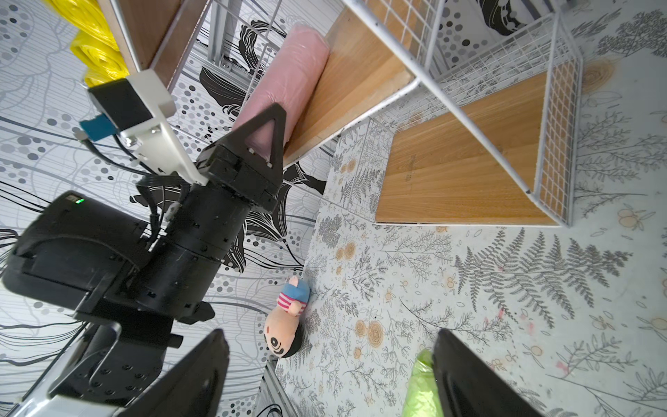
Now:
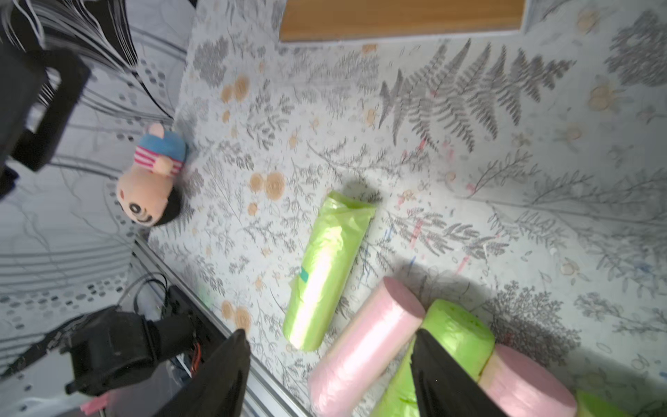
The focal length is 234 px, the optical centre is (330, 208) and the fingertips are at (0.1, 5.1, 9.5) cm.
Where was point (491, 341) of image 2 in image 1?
out of view
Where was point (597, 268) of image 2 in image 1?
out of view
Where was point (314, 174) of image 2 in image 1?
[407, 329]
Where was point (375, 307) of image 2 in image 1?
out of view
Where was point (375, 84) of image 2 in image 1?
[449, 256]
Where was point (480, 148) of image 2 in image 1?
[561, 326]
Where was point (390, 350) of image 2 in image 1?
out of view
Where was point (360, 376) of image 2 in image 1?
out of view
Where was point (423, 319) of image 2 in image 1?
out of view
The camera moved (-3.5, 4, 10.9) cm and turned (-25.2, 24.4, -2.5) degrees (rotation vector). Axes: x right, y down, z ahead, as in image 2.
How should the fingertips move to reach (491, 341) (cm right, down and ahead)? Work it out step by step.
Match in image 1: out of view, so can't triangulate
Estimated depth ≈ 17.7 cm
Right of the camera ≈ 12.2 cm
Down from the camera ≈ 9.4 cm
Offset = (right, down, depth) - fingertips = (12.2, 9.4, 17.7) - (0.1, 5.1, 9.5) = (12.1, 4.3, 8.2) cm
Between the fingers? no
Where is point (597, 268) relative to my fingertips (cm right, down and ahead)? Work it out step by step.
Match in image 1: out of view, so can't triangulate
Estimated depth ≈ 17.0 cm
Right of the camera ≈ 19.5 cm
Down from the camera ≈ 4.1 cm
Offset = (right, down, depth) - fingertips = (19.5, 4.1, 17.0) - (0.1, 5.1, 9.5) = (19.4, -1.0, 7.5) cm
Between the fingers? no
